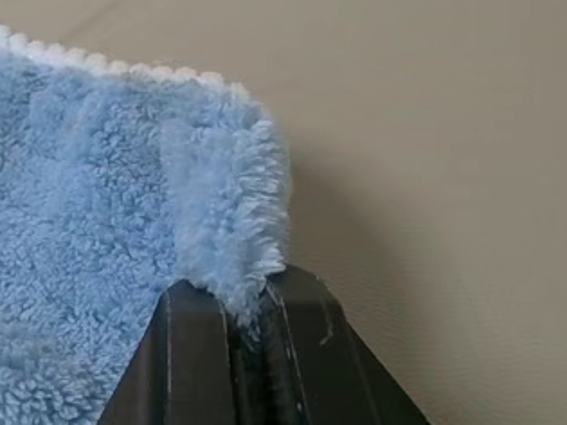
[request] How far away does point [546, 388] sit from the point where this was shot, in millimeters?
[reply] Depth: 114 millimeters.
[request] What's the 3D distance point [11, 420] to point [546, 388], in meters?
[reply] About 0.079 meters.
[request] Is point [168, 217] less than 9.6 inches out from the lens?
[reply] Yes
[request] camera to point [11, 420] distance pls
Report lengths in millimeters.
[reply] Maybe 85 millimeters.
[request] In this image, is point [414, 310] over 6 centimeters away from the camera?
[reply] Yes
